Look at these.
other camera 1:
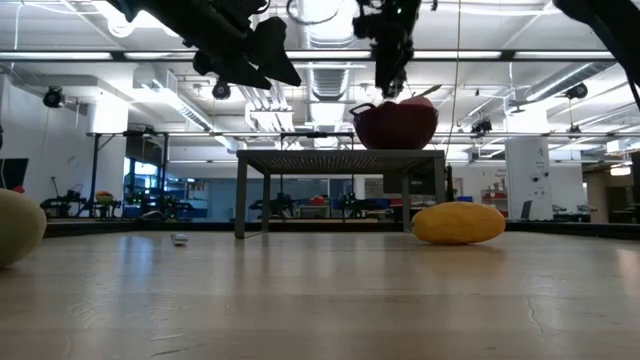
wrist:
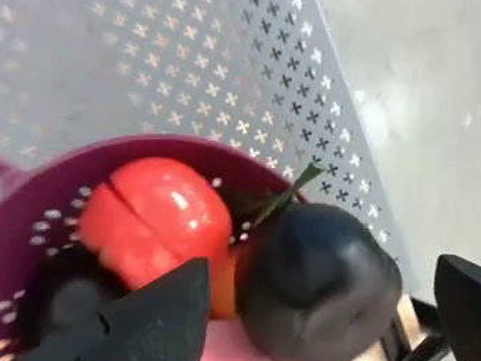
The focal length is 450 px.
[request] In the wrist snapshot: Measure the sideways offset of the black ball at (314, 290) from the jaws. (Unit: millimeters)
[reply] Left by 4 millimeters.
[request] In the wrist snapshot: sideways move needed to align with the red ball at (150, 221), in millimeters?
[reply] Left by 59 millimeters.
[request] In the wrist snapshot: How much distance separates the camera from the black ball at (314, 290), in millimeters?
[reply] 135 millimeters.
